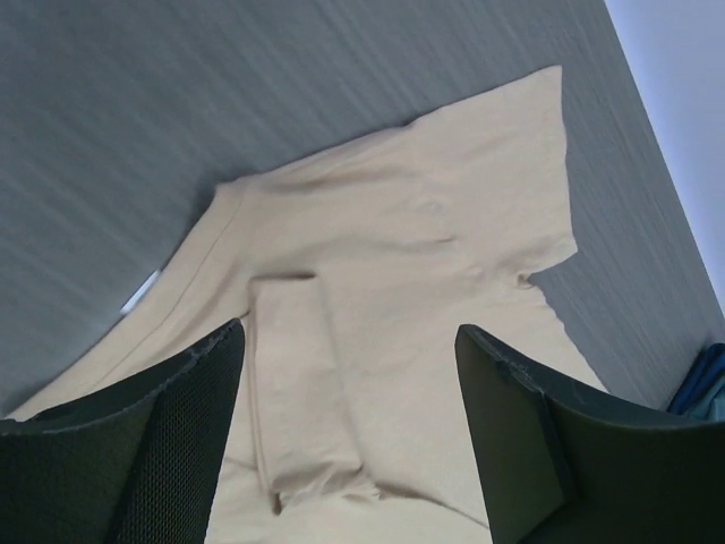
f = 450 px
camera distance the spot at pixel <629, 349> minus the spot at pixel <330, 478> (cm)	19.7
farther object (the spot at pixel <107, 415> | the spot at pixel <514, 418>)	spot at pixel <514, 418>
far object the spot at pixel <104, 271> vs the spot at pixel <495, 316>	spot at pixel <495, 316>
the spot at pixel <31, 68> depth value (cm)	21.8
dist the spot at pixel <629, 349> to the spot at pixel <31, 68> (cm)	63.4
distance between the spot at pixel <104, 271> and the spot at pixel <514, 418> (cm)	23.9
